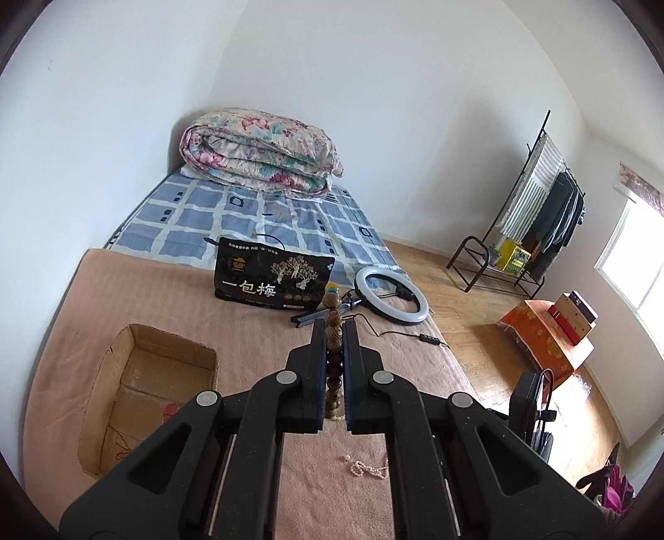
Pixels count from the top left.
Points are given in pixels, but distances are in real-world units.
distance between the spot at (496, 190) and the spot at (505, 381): 171 cm
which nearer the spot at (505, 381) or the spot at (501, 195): The spot at (505, 381)
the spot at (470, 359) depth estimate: 119 cm
